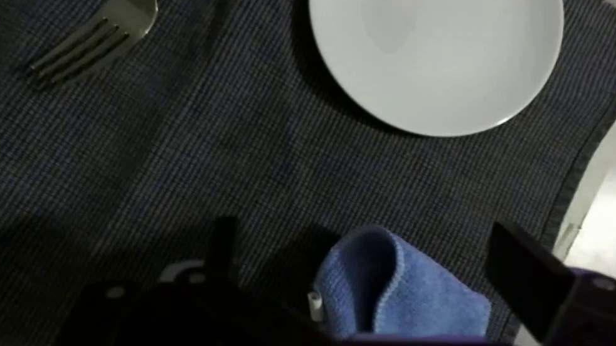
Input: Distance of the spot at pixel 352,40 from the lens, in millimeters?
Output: Its depth is about 247 millimeters.
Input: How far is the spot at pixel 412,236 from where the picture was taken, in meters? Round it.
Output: Roughly 0.25 meters.
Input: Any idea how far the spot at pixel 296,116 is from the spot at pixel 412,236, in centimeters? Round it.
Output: Approximately 9 centimeters.
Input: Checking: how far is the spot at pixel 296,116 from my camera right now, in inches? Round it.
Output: Somewhere near 10 inches.
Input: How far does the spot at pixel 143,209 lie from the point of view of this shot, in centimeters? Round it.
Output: About 23 centimeters.
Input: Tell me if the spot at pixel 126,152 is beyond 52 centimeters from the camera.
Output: Nope.
